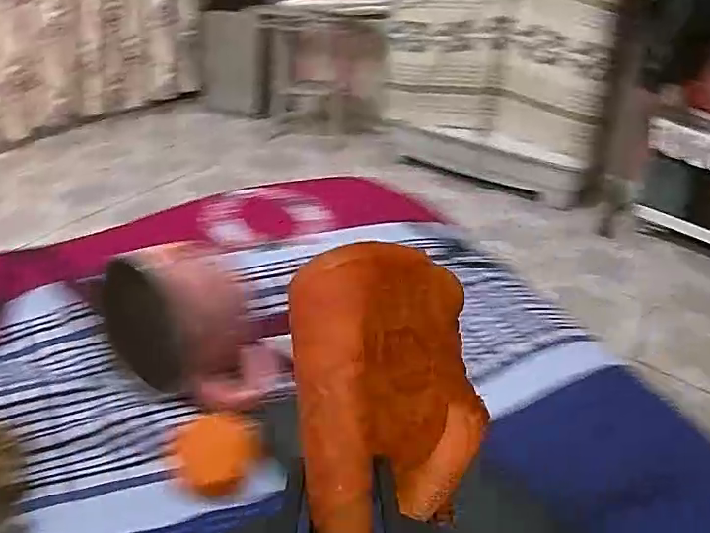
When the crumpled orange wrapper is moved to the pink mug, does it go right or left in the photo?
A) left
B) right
A
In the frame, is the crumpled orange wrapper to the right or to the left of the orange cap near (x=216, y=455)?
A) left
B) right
B
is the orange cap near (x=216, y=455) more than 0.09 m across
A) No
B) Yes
A
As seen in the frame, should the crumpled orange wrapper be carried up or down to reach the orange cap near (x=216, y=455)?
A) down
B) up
A
